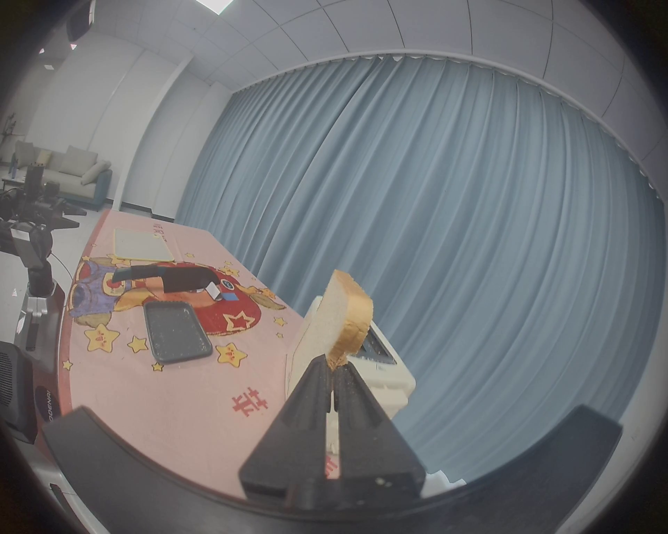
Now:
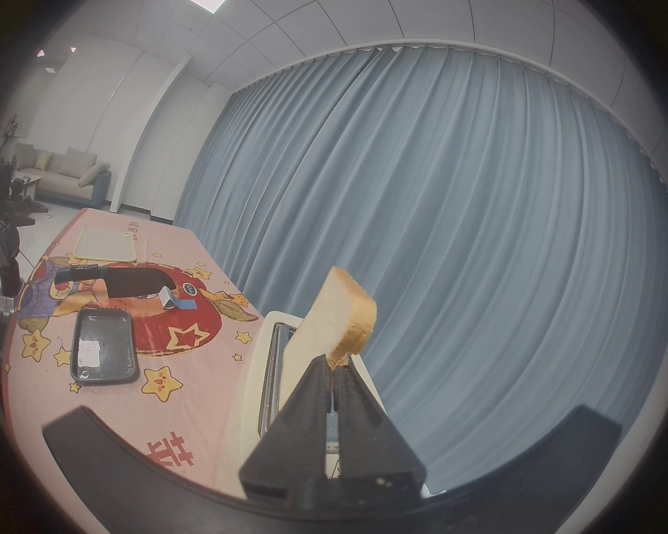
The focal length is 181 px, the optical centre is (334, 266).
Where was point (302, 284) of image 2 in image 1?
[310, 280]
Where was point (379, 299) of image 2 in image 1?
[377, 295]
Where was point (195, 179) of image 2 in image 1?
[198, 178]
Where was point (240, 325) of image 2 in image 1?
[275, 312]
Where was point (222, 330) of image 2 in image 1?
[262, 316]
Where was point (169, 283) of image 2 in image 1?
[214, 279]
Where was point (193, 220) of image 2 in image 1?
[197, 219]
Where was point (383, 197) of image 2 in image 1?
[383, 204]
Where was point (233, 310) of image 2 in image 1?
[266, 301]
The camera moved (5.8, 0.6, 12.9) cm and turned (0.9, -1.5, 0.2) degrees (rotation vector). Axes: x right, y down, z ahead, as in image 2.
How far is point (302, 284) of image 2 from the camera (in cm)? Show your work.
Match in image 1: (310, 280)
Lens distortion: small
Without the rotation = (310, 280) rotated by (-0.9, 1.5, -0.2) degrees = (315, 283)
Parallax in x = 315 − 302 = 13 px
Pixels from centre = 315 − 334 = -19 px
Depth = (focal length × move right − pixels from centre × move ahead) / parallax = (181 × 5.8 − (-19) × 12.9) / 13 = (1049.8 − (-245.1)) / 13 = 1294.9 / 13 = 99.6 cm
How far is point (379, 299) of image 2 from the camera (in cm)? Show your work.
Match in image 1: (377, 295)
Lens distortion: small
Without the rotation = (377, 295) rotated by (-0.9, 1.5, -0.2) degrees = (382, 298)
Parallax in x = 382 − 379 = 3 px, too small to triangulate
Depth by eye ≈ 78.9 cm
